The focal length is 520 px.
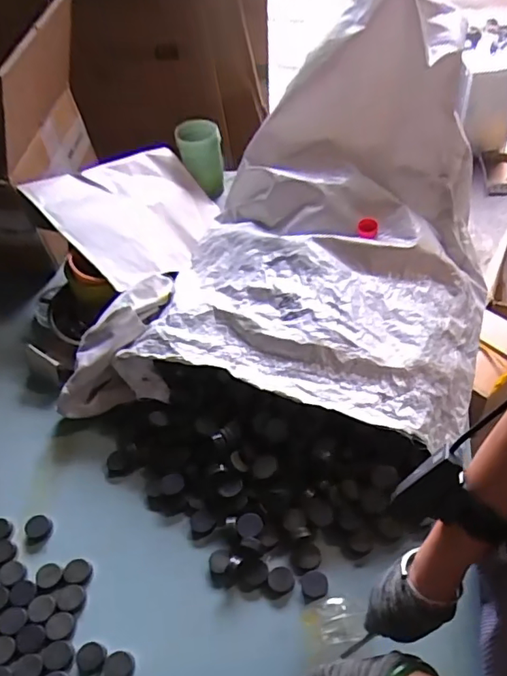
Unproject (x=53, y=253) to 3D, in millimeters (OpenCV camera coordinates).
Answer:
(-344, -130, 1022)

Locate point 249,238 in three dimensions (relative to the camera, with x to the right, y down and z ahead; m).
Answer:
(0.000, -0.146, 0.897)

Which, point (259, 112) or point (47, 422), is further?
point (259, 112)

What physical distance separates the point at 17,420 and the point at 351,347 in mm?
531

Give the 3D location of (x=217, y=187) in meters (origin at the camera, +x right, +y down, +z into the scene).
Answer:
(-0.066, -0.297, 1.223)

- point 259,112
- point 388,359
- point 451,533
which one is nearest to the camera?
point 451,533

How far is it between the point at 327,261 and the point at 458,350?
0.767ft

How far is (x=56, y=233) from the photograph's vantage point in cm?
97.2

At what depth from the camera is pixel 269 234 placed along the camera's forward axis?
34.76 inches

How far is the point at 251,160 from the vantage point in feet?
3.216

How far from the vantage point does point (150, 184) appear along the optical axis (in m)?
1.089

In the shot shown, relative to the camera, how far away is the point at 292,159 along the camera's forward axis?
0.981 m

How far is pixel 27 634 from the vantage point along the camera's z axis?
1.932 ft

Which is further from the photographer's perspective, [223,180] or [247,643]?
[223,180]

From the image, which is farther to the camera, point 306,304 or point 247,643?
point 306,304

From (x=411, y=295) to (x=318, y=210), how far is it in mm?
210

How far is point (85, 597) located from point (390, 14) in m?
0.917

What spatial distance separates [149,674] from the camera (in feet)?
1.771

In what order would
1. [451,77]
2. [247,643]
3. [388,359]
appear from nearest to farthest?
1. [247,643]
2. [388,359]
3. [451,77]

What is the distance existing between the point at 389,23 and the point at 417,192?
0.228 m

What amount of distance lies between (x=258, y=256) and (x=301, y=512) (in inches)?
16.12

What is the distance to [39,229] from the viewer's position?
3.246 ft

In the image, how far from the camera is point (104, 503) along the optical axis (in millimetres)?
722
